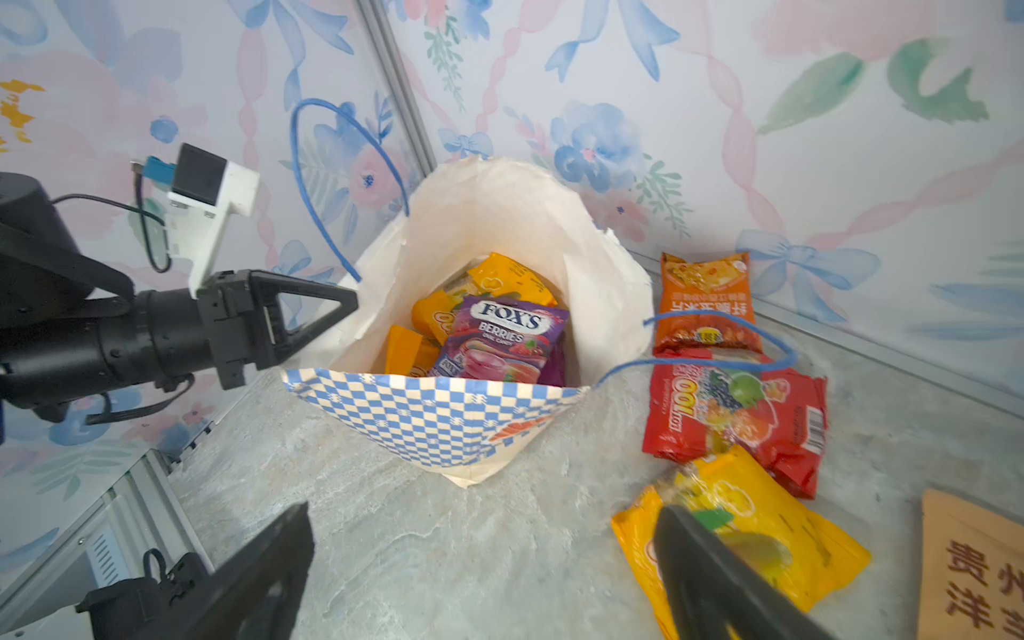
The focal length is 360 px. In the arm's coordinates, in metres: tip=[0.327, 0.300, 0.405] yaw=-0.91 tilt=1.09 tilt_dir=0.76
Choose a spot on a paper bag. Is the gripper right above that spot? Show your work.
Paper bag: pixel (438, 421)
Where the gripper would land: (557, 578)
Gap right in the picture ≈ -0.086 m
Gap up in the picture ≈ 0.104 m
Picture right, in the arm's axes = (cos(yaw), sin(yaw)) = (cos(-0.91), sin(-0.91)) = (0.614, -0.790)
Picture up, in the arm's axes = (-sin(yaw), cos(yaw)) = (0.790, 0.614)
Move = gap right × picture right + gap up × picture up = -0.086 × (0.614, -0.790) + 0.104 × (0.790, 0.614) = (0.029, 0.132) m
Target = tip + move = (0.327, 0.300) + (0.029, 0.132) = (0.356, 0.432) m
Length of the move = √(0.029² + 0.132²) = 0.135 m
Lined up (within 0.02 m)? 0.135 ≥ 0.02, so no
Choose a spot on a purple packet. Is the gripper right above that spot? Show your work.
Purple packet: pixel (498, 337)
Where the gripper would land: (557, 578)
Gap right in the picture ≈ -0.041 m
Gap up in the picture ≈ 0.218 m
Picture right, in the arm's axes = (cos(yaw), sin(yaw)) = (cos(-0.91), sin(-0.91)) = (0.614, -0.790)
Picture up, in the arm's axes = (-sin(yaw), cos(yaw)) = (0.790, 0.614)
Move = gap right × picture right + gap up × picture up = -0.041 × (0.614, -0.790) + 0.218 × (0.790, 0.614) = (0.147, 0.166) m
Target = tip + move = (0.327, 0.300) + (0.147, 0.166) = (0.474, 0.466) m
Length of the move = √(0.147² + 0.166²) = 0.222 m
Lined up (within 0.02 m)? 0.222 ≥ 0.02, so no
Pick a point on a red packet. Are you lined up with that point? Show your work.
Red packet: pixel (737, 409)
Where the gripper would land: (557, 578)
Gap right in the picture ≈ 0.222 m
Gap up in the picture ≈ 0.148 m
Picture right, in the arm's axes = (cos(yaw), sin(yaw)) = (cos(-0.91), sin(-0.91)) = (0.614, -0.790)
Picture up, in the arm's axes = (-sin(yaw), cos(yaw)) = (0.790, 0.614)
Move = gap right × picture right + gap up × picture up = 0.222 × (0.614, -0.790) + 0.148 × (0.790, 0.614) = (0.253, -0.085) m
Target = tip + move = (0.327, 0.300) + (0.253, -0.085) = (0.580, 0.215) m
Length of the move = √(0.253² + (-0.085)²) = 0.267 m
Lined up (within 0.02 m)? 0.267 ≥ 0.02, so no
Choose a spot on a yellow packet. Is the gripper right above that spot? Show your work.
Yellow packet: pixel (776, 498)
Where the gripper would land: (557, 578)
Gap right in the picture ≈ 0.222 m
Gap up in the picture ≈ 0.059 m
Picture right, in the arm's axes = (cos(yaw), sin(yaw)) = (cos(-0.91), sin(-0.91)) = (0.614, -0.790)
Picture up, in the arm's axes = (-sin(yaw), cos(yaw)) = (0.790, 0.614)
Move = gap right × picture right + gap up × picture up = 0.222 × (0.614, -0.790) + 0.059 × (0.790, 0.614) = (0.183, -0.139) m
Target = tip + move = (0.327, 0.300) + (0.183, -0.139) = (0.510, 0.161) m
Length of the move = √(0.183² + (-0.139)²) = 0.230 m
Lined up (within 0.02 m)? 0.230 ≥ 0.02, so no
